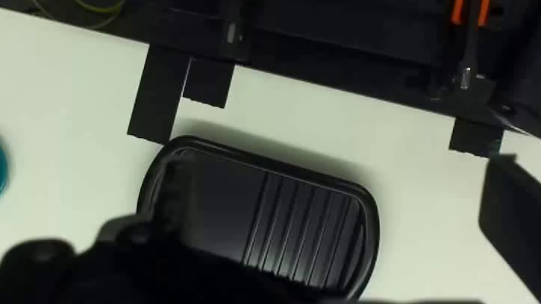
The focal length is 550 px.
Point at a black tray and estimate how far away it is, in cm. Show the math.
Position in the image: (305, 228)
Endpoints: (147, 170), (376, 251)
Size in pixels = √((376 - 147)² + (251 - 170)²) = 243 px
Physical size ≈ 26.0 cm
Depth = focal length × physical size / size in pixels = 550 × 26.0 / 243 = 58.8 cm
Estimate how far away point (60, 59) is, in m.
0.640
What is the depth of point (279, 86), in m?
0.601
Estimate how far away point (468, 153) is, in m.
0.575
